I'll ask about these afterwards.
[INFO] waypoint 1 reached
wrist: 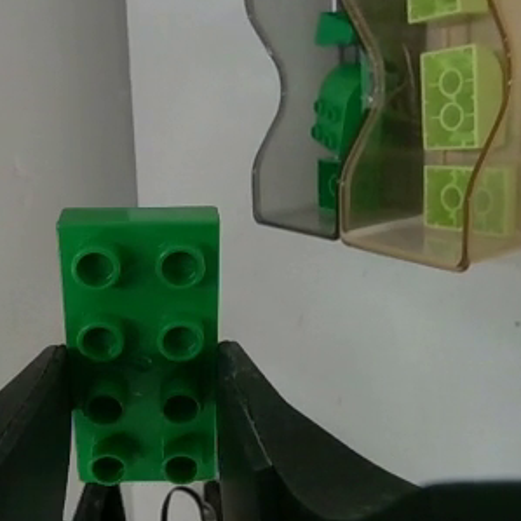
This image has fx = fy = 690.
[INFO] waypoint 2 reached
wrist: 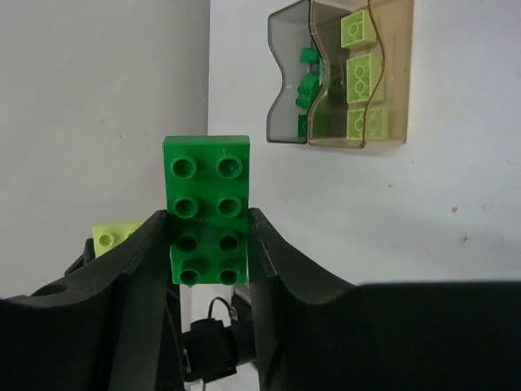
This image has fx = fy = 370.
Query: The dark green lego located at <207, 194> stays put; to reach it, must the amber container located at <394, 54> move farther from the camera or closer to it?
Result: Closer.
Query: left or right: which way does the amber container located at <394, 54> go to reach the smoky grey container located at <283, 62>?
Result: Left.
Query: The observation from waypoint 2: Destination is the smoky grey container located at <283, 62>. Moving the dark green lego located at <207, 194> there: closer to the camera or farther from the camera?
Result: Farther.
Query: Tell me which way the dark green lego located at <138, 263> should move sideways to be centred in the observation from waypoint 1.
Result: Right.
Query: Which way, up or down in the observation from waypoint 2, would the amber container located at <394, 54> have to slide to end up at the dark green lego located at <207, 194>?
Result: Down.
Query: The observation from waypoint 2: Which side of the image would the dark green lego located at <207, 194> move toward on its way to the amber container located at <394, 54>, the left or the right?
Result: Right.
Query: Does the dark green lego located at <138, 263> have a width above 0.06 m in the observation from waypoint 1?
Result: Nope.
